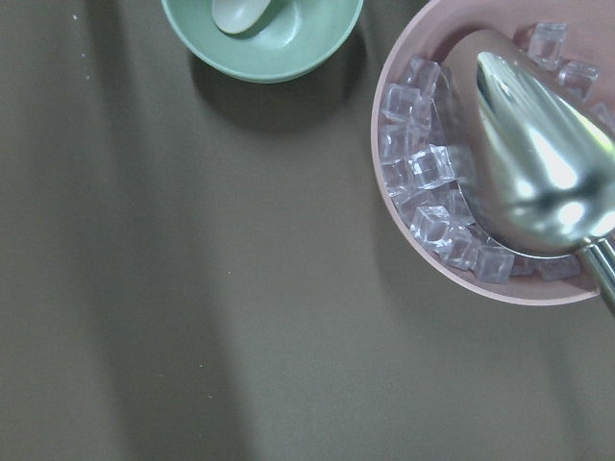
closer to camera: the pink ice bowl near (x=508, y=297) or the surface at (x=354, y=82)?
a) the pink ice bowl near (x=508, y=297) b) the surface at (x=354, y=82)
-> a
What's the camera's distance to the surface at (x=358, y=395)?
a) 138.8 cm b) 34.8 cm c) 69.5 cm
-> b
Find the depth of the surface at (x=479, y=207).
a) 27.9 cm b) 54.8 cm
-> a
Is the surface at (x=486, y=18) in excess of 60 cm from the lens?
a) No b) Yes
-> a
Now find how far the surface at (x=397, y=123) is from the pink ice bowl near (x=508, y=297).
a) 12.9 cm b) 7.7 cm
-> a
